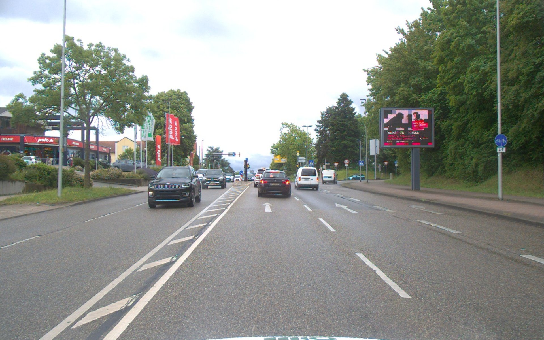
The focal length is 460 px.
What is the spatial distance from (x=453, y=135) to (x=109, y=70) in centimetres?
2676

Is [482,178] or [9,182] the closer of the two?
[9,182]

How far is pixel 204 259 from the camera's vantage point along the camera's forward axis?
779cm

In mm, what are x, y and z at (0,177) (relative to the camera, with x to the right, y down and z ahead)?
(-17141, 584, 28471)

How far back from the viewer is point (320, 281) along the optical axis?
6.27m

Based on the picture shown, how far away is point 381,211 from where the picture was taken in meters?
17.8

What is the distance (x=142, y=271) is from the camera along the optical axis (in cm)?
685

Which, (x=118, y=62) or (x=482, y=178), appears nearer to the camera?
(x=118, y=62)

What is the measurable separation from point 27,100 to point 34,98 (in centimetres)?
52

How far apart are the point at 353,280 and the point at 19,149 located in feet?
223

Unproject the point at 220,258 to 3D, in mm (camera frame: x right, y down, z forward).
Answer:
(-960, 1494, 7854)

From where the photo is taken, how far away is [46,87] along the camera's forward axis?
25866mm

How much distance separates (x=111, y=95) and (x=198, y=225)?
1611cm

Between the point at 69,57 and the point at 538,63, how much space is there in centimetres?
2370

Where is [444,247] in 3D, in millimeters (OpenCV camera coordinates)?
(3455, 1577, 9416)

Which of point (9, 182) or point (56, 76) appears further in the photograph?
point (9, 182)

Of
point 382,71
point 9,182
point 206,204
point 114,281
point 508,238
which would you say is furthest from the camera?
point 382,71

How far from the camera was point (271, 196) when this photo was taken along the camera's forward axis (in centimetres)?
2649

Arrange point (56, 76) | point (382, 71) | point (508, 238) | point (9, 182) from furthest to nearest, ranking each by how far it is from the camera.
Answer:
1. point (382, 71)
2. point (9, 182)
3. point (56, 76)
4. point (508, 238)

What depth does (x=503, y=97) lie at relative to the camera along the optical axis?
80.2 ft

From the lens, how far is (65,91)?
2482cm

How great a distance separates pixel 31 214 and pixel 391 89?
117 ft

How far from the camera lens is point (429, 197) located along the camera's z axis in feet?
83.4
